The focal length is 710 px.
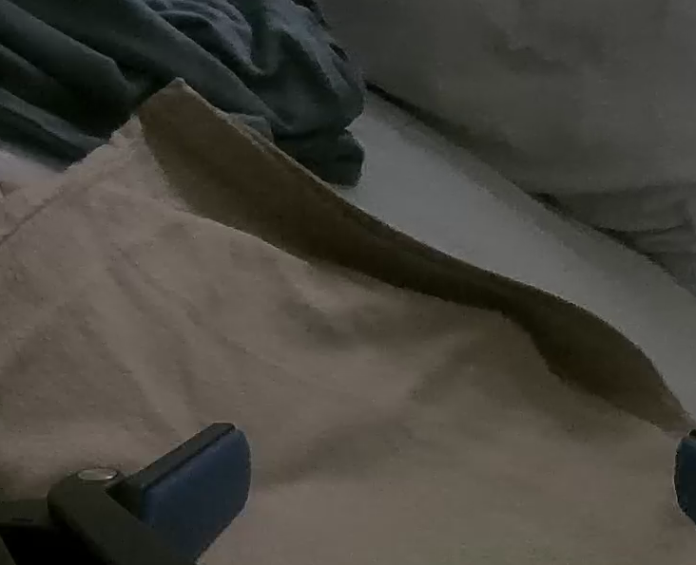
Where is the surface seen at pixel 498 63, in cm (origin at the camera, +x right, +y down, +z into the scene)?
(13.5, -20.2, 62.5)

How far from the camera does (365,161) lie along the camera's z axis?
0.454 m

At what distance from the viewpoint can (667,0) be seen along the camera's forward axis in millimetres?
689

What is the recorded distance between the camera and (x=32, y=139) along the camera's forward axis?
226mm

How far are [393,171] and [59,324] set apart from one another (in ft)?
1.092

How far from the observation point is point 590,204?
70.5 cm

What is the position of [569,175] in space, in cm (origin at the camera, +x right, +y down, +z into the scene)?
(21.6, -10.6, 67.6)

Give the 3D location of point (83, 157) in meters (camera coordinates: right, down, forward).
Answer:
(-0.096, -0.043, 0.240)

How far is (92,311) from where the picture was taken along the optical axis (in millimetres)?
176

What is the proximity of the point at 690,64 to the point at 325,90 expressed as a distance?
55.8 cm

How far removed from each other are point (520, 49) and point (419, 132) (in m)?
0.138

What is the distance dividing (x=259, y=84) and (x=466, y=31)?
331 mm

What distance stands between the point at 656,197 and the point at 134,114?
0.616 metres

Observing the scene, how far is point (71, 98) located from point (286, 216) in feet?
0.315

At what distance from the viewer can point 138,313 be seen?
18.8 centimetres

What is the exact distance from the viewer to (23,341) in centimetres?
15.1

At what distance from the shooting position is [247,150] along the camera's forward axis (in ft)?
0.885

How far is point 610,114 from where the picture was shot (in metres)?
0.678
